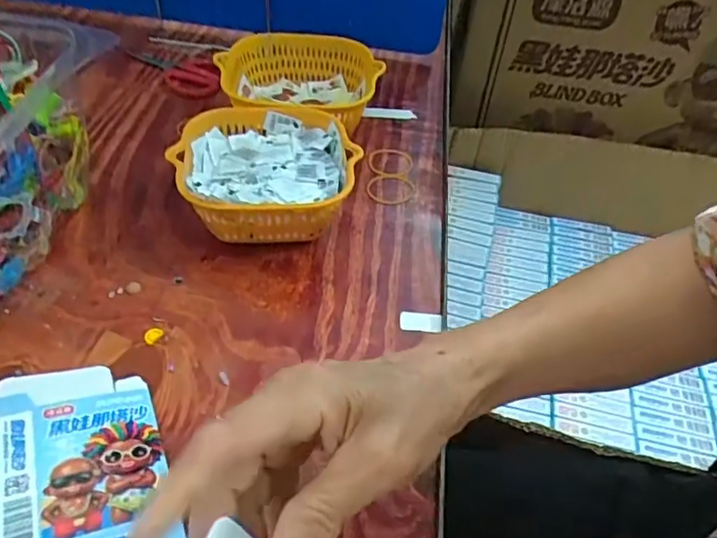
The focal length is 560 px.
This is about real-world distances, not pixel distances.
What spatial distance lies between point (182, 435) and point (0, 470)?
0.095 meters

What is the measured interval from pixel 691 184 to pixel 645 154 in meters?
0.103

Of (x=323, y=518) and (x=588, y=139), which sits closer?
(x=323, y=518)

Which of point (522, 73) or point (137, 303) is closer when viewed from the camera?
point (137, 303)

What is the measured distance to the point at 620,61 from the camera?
763 millimetres

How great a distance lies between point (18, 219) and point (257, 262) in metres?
0.169

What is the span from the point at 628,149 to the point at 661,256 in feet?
1.812

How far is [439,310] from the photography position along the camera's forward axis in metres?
0.431

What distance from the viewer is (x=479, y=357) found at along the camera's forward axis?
269 millimetres

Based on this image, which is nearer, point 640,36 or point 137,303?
point 137,303

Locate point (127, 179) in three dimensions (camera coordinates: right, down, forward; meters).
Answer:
(-0.210, -0.081, 0.511)

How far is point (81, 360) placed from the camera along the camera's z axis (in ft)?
1.250

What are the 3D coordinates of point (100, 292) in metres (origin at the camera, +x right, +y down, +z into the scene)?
(-0.193, 0.017, 0.421)

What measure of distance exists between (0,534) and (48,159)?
0.272 metres

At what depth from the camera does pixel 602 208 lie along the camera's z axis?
89.9 cm

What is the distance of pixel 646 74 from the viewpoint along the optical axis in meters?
0.777

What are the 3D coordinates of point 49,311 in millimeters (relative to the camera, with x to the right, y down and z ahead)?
(-223, 31, 406)

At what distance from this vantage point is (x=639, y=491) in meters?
0.458

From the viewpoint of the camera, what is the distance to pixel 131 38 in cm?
69.0

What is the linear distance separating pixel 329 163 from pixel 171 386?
22.1 centimetres

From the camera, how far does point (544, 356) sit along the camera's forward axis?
0.282 metres

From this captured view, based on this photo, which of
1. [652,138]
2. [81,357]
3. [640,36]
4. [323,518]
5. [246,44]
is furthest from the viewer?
[652,138]

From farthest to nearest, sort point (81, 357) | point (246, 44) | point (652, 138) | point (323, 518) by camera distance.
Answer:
point (652, 138)
point (246, 44)
point (81, 357)
point (323, 518)
